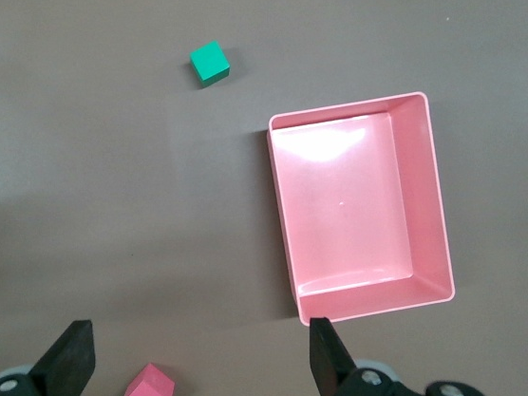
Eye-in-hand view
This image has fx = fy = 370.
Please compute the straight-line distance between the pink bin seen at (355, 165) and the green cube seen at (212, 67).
0.298 m
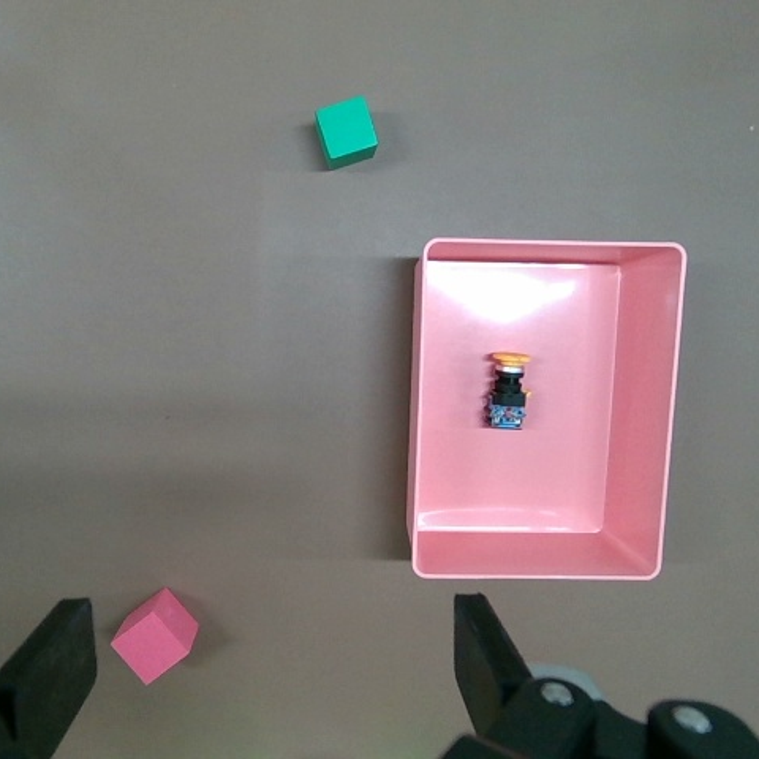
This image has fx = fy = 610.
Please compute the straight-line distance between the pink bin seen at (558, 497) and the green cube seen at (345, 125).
0.457 m
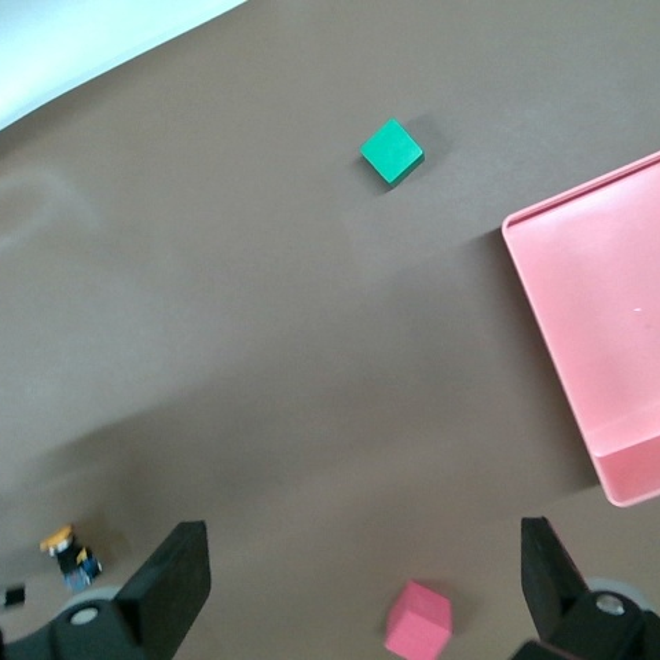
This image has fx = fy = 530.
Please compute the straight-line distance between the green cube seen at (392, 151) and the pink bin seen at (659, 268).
0.327 m
